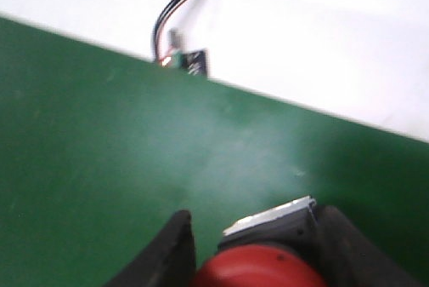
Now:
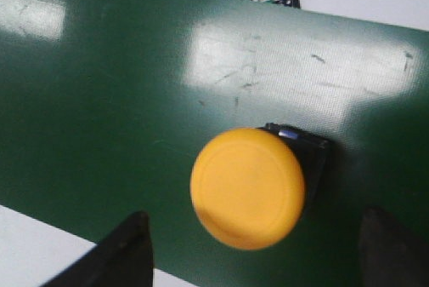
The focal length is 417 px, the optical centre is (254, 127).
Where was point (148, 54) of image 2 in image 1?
[42, 105]
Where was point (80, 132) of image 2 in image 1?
out of view
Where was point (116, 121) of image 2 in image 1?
[6, 168]
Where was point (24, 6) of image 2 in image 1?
out of view
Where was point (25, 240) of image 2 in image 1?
out of view
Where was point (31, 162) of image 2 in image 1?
out of view
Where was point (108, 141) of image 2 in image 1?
out of view
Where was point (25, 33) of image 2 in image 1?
out of view
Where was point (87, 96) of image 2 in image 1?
out of view
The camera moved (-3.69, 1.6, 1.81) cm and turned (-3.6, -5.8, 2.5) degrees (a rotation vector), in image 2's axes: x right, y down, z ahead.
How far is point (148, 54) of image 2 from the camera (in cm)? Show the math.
Match in image 1: (42, 105)
Lens distortion: small
Without the rotation = (42, 105) rotated by (3.6, 5.8, -2.5) degrees = (91, 88)
Disparity in x = 91 - 148 = -57 px
Pixels from centre = 91 - 254 = -163 px
Depth = (focal length · move right - pixels from centre · move ahead) / disparity = (417 · (-3.69) - (-163) · 1.81) / (-57) = (-1538.73 - (-295.03)) / (-57) = -1243.7 / (-57) = 21.8 cm
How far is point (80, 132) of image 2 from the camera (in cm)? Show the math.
Match in image 1: out of view, so can't triangulate
Estimated depth ≈ 23.8 cm
